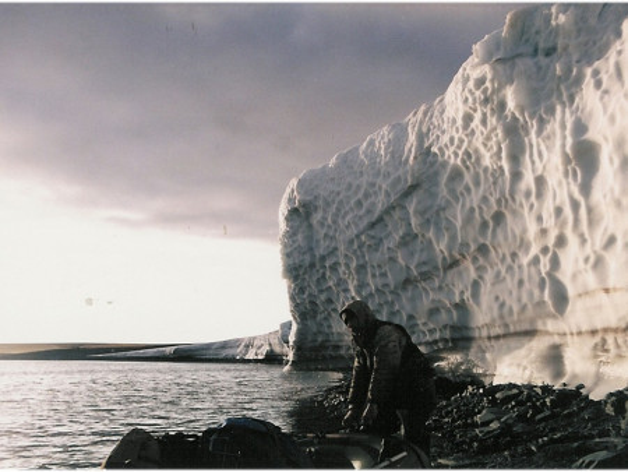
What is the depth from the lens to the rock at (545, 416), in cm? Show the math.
Edges: (534, 420), (553, 412)
True span across the line of sight ≈ 28.8 cm
Apparent span = √((553 - 534)² + (420 - 412)²) = 21 px
Focal length ≈ 580 px
Distance = focal length · true span / apparent span = 580 · 28.8 / 21 = 795.4 cm
